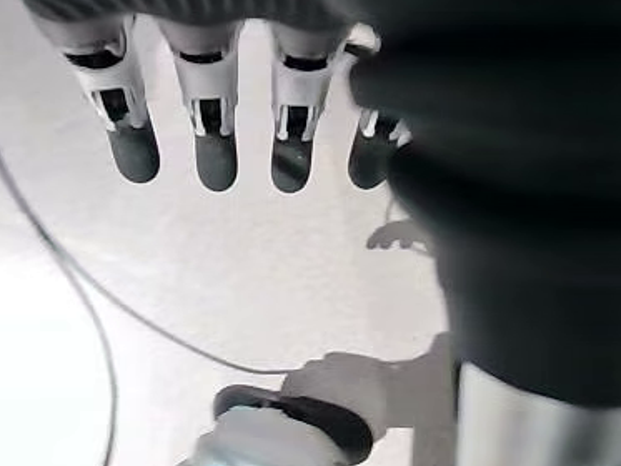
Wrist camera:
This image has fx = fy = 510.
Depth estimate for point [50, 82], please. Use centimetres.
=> 64.7 centimetres.
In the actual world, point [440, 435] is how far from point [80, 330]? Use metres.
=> 0.465 metres.
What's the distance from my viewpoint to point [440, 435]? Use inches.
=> 25.0 inches.
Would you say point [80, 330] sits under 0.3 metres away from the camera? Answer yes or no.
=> No.
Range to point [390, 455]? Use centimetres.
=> 61.7 centimetres.
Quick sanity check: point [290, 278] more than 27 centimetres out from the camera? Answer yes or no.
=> Yes.
